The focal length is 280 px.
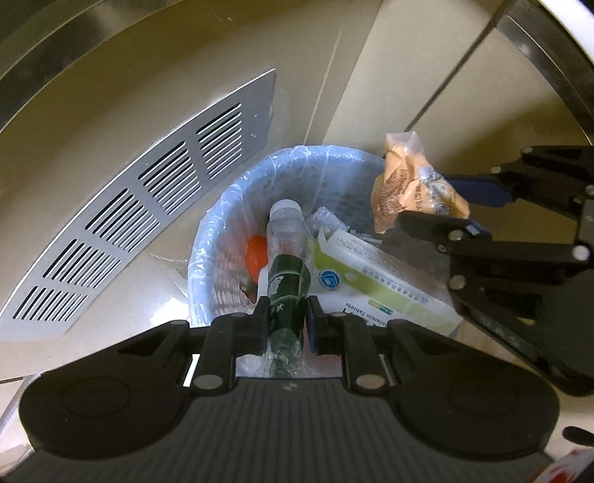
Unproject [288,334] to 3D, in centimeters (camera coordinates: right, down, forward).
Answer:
(0.0, 4.8, 12.8)

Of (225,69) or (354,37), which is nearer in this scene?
(225,69)

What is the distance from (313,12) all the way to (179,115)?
0.286ft

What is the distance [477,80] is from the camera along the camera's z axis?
0.132 m

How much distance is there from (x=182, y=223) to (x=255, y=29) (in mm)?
148

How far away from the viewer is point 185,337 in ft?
0.283

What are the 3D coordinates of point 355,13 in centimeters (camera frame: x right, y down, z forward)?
(4.3, -14.2, 13.2)

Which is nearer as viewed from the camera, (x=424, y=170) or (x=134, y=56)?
(x=134, y=56)

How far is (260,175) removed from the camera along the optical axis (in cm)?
22.2

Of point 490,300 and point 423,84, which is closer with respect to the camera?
point 490,300

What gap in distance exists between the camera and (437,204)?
0.468ft

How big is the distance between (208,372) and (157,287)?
222mm

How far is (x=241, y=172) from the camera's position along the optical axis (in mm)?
215

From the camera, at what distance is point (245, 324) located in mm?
104

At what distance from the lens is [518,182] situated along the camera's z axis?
10.7cm

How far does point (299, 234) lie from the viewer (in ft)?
0.577

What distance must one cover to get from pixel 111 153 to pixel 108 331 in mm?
224

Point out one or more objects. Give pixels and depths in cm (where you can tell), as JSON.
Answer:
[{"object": "slotted metal vent", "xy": [149, 207], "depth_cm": 14.7}, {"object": "green-and-white tablet box", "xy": [379, 282], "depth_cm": 18.8}, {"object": "waste bin", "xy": [208, 237], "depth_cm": 20.8}, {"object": "clear plastic bottle", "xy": [288, 259]}]
